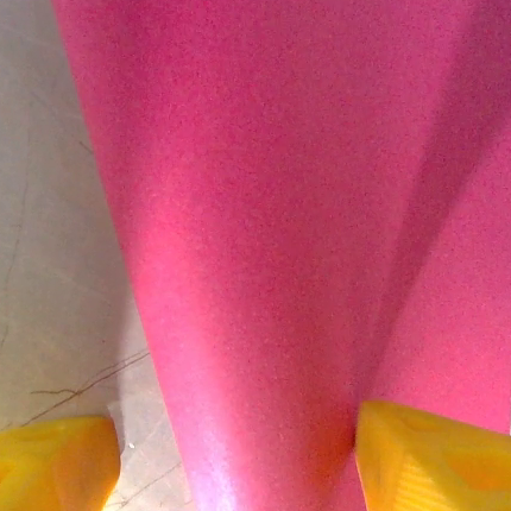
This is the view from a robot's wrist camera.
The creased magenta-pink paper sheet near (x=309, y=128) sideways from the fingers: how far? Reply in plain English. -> Should be 14 mm right.
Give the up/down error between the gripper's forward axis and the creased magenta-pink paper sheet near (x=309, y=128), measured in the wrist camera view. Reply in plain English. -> Roughly 56 mm up.
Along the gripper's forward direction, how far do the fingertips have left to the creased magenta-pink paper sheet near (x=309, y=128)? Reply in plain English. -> Roughly 11 mm.
